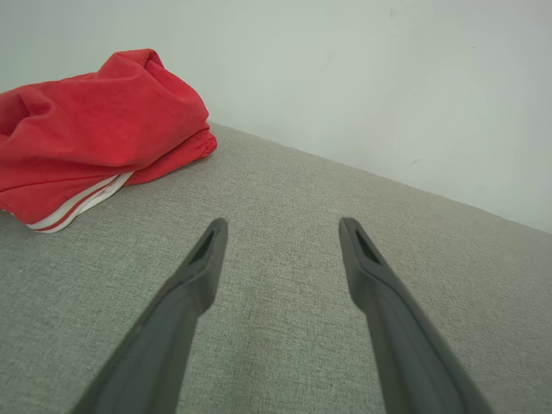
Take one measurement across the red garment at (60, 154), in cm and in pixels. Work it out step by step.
Physical size ≈ 9.9 cm
Edges: (36, 84), (80, 212)
Size in pixels = sqrt((80 - 36)^2 + (212 - 84)^2) = 135 px
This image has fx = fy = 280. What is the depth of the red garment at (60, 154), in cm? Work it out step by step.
Depth = focal length * physical size / size in pixels = 280 * 9.9 / 135 = 20.5 cm
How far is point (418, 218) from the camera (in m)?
0.351
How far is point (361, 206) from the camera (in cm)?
33.2
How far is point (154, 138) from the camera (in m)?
0.231
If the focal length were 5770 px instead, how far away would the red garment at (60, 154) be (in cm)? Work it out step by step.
Depth = focal length * physical size / size in pixels = 5770 * 9.9 / 135 = 423.1 cm
